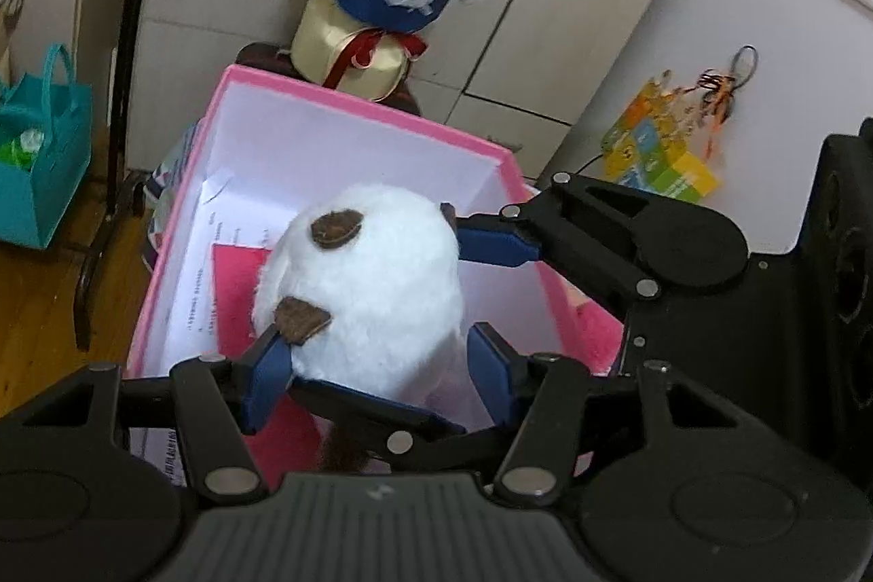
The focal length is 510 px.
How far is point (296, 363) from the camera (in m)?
0.149
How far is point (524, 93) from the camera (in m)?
1.137
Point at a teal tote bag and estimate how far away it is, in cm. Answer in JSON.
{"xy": [11, 203], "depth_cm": 68.8}
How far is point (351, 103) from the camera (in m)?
0.321
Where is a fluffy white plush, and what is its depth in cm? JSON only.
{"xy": [388, 288], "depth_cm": 15.2}
